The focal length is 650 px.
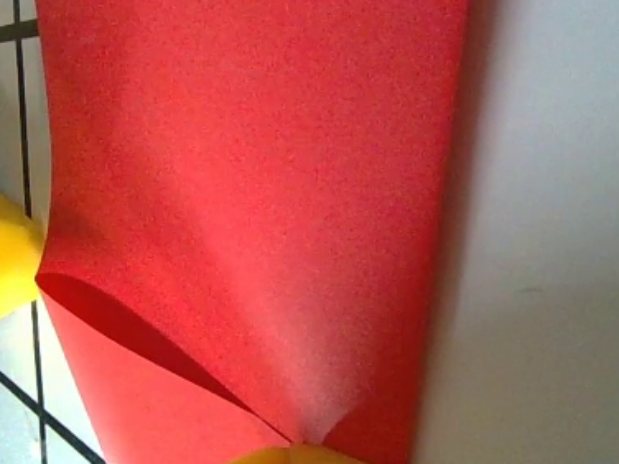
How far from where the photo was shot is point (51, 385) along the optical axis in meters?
0.165

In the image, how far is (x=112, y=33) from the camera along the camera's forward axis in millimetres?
108

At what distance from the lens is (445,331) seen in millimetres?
77

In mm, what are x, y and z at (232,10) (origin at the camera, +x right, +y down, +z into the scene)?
(-10, -30, 88)

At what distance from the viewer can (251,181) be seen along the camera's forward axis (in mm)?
90

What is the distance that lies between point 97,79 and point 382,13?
6.0 centimetres

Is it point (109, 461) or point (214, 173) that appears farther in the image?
point (109, 461)

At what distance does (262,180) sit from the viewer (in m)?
0.089

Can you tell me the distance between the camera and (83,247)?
0.125 metres

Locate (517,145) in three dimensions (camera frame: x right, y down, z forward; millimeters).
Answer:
(21, -9, 68)

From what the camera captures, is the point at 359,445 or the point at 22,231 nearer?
the point at 359,445

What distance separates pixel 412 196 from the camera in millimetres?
75

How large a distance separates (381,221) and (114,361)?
2.76 inches

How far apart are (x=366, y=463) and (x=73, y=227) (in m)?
0.075

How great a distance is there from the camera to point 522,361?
70mm

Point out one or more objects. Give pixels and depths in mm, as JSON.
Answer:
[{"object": "paper", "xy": [242, 88], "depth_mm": 89}]

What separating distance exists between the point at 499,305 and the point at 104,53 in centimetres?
7.8
